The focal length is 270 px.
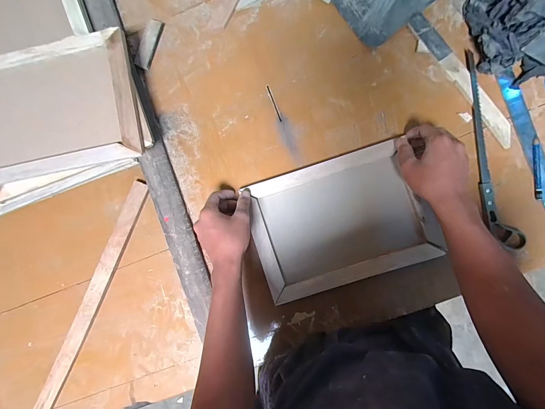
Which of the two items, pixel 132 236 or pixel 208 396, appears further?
pixel 132 236

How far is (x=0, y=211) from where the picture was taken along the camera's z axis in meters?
0.490

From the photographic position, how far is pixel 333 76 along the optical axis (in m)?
0.475

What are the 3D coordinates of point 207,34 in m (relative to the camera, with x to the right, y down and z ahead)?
(-0.117, -0.306, 0.492)

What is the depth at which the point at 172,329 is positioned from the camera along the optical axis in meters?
0.492

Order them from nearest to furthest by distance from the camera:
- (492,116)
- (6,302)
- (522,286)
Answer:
1. (522,286)
2. (492,116)
3. (6,302)

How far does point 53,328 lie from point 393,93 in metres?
0.748

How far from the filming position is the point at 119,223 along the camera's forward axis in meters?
0.493

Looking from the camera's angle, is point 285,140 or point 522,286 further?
point 285,140

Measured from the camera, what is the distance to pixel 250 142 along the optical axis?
0.489 m

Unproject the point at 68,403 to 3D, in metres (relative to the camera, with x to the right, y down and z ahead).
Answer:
(-0.373, 0.364, 0.500)

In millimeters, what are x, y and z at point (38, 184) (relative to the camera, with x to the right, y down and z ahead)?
(-403, -35, 470)

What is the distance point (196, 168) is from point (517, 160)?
1.779ft

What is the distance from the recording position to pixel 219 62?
49.1cm

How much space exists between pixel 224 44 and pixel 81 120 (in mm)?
274

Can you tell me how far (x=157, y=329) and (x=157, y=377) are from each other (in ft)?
0.275

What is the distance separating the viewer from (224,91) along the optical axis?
1.614ft

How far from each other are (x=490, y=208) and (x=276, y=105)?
0.395 meters

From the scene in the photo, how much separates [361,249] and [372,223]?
4.7cm

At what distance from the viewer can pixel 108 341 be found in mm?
500

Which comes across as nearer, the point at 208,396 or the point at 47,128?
the point at 208,396

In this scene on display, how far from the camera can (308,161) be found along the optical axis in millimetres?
477

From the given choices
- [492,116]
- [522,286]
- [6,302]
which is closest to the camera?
[522,286]
